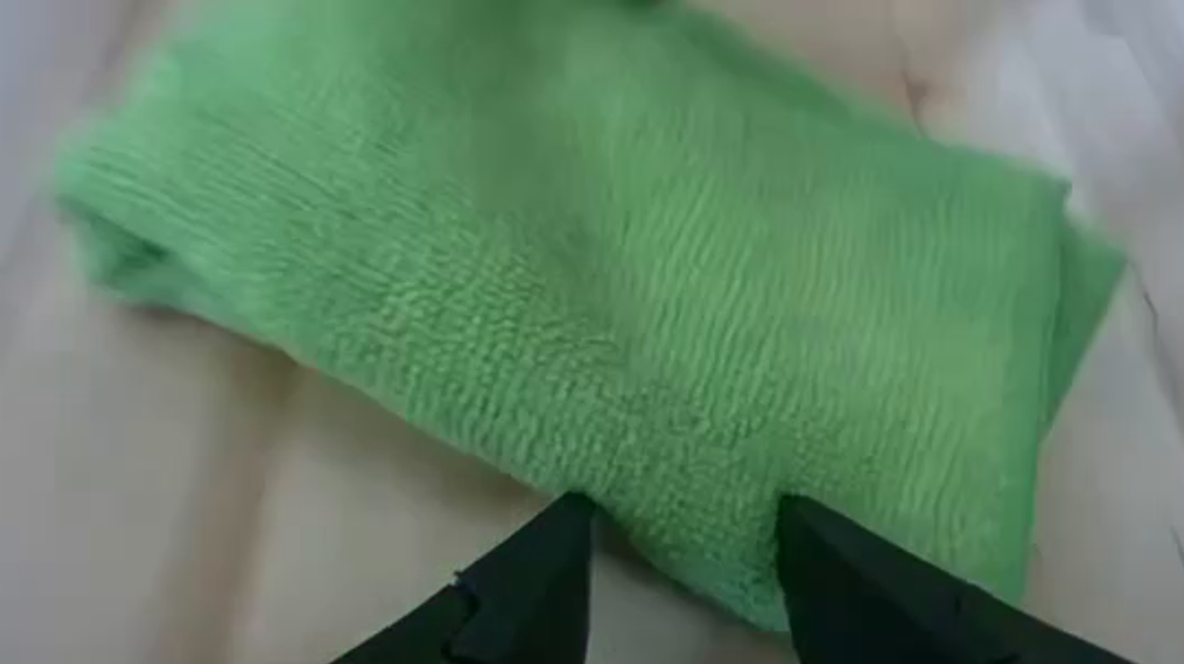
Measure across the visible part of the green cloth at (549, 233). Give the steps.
Real size ≈ 15.6 cm
Endpoints: (162, 51), (1035, 462)
Apparent size = √((1035 - 162)² + (462 - 51)²) = 965 px
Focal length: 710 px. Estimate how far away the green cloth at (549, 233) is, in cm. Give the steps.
Distance = focal length · real size / apparent size = 710 · 15.6 / 965 = 11.5 cm
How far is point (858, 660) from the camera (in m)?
0.077
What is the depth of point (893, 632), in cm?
7.0
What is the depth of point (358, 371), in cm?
9.9
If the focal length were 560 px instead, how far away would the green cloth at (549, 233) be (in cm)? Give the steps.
Distance = focal length · real size / apparent size = 560 · 15.6 / 965 = 9.1 cm
